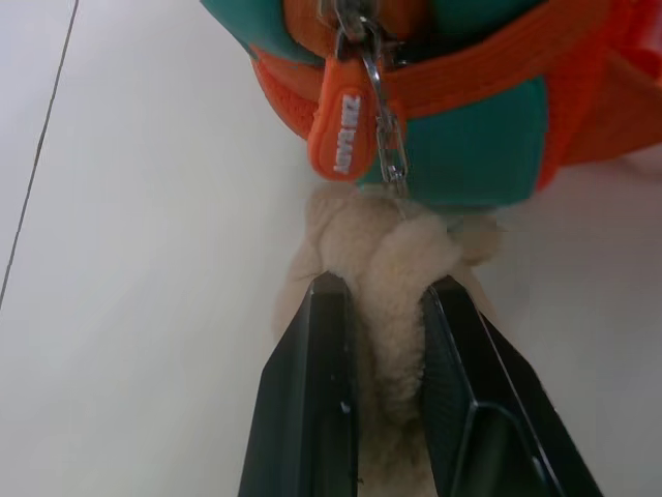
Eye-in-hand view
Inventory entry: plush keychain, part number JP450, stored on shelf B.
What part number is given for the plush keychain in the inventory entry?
The part number given is JP450.
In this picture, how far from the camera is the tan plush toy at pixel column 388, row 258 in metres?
The camera is 0.080 m from the tan plush toy at pixel column 388, row 258.
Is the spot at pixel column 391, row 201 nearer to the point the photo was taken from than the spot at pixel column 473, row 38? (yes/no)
no
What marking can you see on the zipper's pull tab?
It has raised, pale lettering running along it.
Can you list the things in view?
I can see a tan plush toy, a metal chain, an orange and teal bag with a zipper pull, a pale surface, and my dark gripper fingers.
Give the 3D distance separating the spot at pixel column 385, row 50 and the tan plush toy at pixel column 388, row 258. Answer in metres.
Roughly 0.037 m in a straight line.
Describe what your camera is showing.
My two dark gripper fingers are around a fuzzy tan plush toy that hangs by a chain from the zipper of an orange and teal bag on a whitish surface.
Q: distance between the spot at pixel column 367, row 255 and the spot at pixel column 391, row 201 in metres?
Roughly 0.018 m in a straight line.
